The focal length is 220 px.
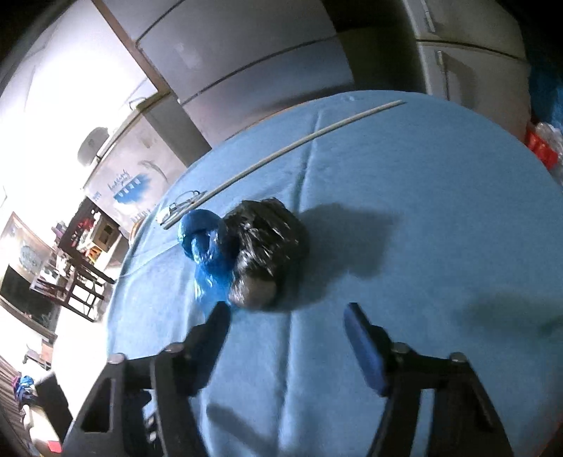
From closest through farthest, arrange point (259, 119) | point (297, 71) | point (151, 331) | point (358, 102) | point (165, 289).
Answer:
point (151, 331), point (165, 289), point (358, 102), point (297, 71), point (259, 119)

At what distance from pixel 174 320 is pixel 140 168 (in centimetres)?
108.1

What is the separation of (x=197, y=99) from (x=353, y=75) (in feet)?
1.699

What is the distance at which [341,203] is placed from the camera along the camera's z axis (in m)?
0.248

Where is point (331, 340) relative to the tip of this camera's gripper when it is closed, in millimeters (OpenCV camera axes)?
(38, 43, 39)

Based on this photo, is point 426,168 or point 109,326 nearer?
point 426,168

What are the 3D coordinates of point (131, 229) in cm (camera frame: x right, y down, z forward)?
(-128.0, -15.1, 147.4)

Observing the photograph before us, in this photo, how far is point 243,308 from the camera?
0.689 feet

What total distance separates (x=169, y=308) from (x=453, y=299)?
13.48 inches

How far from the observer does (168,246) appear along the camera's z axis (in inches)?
14.60

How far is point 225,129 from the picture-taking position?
687 mm

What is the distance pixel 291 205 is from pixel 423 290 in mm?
192

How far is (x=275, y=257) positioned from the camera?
19.5 cm

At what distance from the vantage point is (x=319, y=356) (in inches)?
6.48

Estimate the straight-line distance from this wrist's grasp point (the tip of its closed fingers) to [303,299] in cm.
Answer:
7.5

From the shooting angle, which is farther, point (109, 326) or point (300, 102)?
point (300, 102)

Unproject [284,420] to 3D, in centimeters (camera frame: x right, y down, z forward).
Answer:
(0.0, 14.8, 14.1)

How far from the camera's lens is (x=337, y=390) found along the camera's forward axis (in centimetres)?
14.1

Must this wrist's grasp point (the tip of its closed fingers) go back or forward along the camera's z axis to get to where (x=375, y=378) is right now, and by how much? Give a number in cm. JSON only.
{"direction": "back", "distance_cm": 6.2}

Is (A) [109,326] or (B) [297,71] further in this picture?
(B) [297,71]

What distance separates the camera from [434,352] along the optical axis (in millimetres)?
124

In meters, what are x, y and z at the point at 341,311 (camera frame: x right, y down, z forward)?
(0.049, 0.057, 0.179)

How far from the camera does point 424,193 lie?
20.5 centimetres

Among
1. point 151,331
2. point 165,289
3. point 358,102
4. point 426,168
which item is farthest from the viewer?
point 358,102

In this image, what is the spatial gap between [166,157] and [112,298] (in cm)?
78.0

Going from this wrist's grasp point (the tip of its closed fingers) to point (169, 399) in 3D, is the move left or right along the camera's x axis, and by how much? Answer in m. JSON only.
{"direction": "left", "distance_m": 0.037}

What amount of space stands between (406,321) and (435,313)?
0.086 ft
